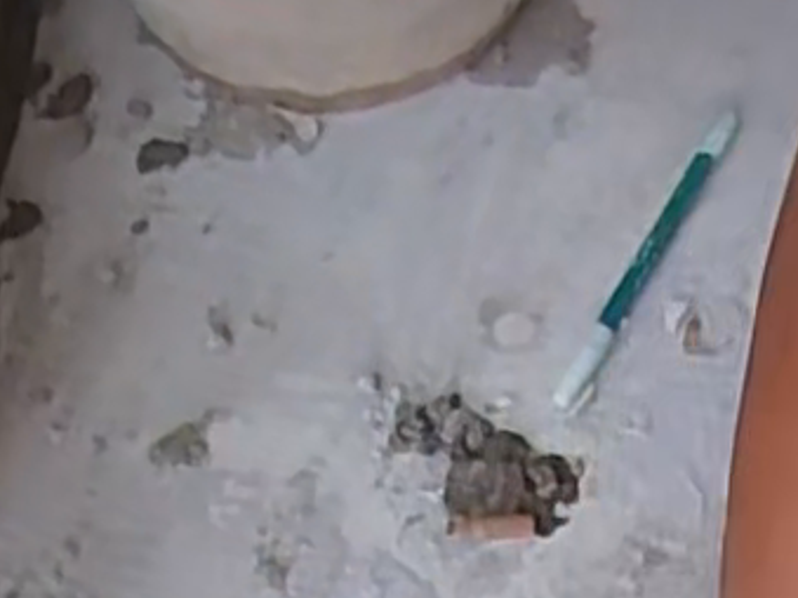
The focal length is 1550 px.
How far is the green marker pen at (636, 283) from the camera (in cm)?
63.0
